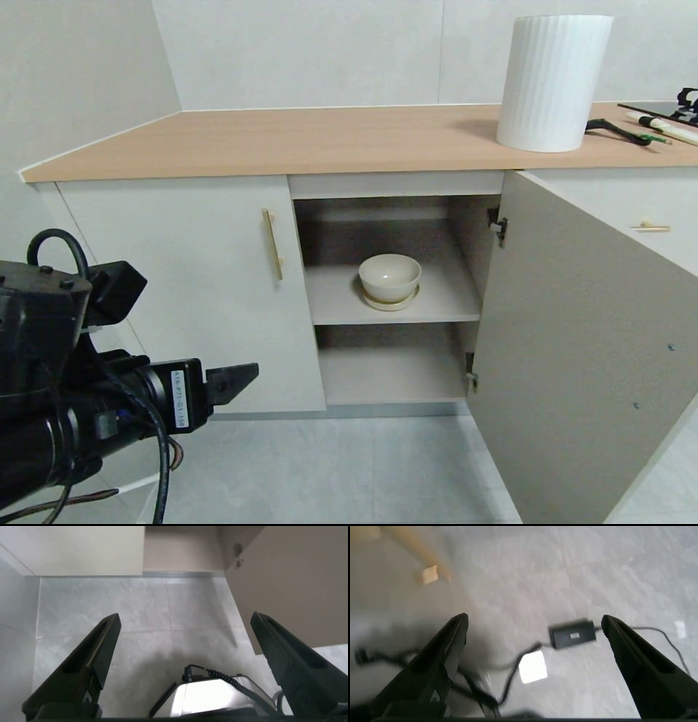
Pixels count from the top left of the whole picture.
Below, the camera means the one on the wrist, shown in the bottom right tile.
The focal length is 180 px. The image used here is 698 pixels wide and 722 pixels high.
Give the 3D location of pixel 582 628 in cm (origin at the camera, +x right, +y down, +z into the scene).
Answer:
(26.8, 2.9, 81.1)

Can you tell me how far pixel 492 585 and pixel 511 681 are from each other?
44.1 centimetres

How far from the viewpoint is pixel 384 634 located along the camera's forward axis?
0.715m

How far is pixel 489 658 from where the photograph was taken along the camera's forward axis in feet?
2.582

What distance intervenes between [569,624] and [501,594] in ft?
1.109

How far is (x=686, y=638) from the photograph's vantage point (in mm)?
944

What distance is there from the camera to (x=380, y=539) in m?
0.707

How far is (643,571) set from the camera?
88.6cm

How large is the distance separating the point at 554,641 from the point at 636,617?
1.475ft

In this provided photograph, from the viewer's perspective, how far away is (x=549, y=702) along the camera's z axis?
848mm

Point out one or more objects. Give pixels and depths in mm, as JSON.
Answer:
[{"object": "black adapter", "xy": [573, 633], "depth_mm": 806}]

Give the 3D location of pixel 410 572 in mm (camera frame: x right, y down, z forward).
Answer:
(-462, -203, 725)

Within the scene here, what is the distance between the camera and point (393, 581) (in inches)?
28.22

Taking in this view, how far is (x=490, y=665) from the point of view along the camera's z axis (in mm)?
791

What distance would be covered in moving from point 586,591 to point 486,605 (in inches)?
18.56
